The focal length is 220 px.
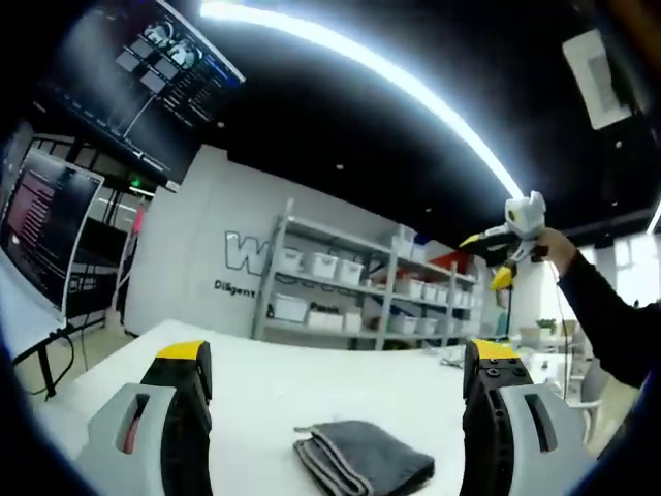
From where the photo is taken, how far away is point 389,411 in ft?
1.531

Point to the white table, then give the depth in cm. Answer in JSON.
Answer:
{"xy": [300, 393], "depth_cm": 52.9}

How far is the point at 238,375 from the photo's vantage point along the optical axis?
1.753 feet

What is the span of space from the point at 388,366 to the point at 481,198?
349.0 centimetres

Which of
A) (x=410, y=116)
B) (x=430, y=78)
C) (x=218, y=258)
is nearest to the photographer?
(x=430, y=78)

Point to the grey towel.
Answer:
[362, 460]

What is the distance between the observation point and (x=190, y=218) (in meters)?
2.497

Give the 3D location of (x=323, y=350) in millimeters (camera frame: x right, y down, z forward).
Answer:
(-59, 584, 1136)

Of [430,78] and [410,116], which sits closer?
[430,78]

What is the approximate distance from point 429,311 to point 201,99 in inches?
176.30

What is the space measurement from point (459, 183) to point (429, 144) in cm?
95.8

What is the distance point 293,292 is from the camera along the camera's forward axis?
9.418 ft

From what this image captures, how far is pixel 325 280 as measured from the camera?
7.852 feet

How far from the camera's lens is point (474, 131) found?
1.469 m

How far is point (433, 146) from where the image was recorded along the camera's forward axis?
2.488 metres

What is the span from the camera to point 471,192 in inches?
121.79

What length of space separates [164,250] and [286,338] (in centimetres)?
204.0

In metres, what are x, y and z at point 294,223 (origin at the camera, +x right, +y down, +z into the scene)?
(-0.450, -0.261, 2.485)

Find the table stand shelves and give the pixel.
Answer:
[356,295]

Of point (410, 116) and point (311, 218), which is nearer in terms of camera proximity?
point (410, 116)
